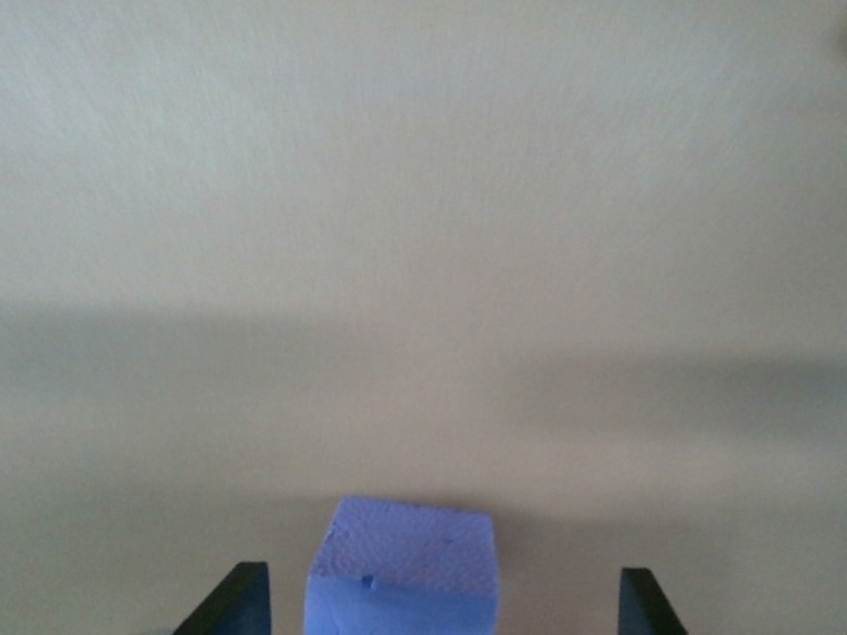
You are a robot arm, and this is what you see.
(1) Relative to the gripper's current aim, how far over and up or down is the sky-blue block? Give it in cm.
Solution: left by 1.4 cm, down by 1.0 cm
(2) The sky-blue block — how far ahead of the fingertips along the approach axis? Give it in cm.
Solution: 1.3 cm
